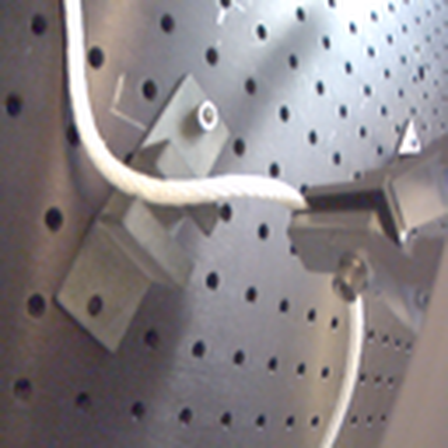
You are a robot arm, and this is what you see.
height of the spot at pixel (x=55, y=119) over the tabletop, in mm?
Its height is 0mm.
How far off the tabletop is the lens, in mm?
The camera is at 138mm.
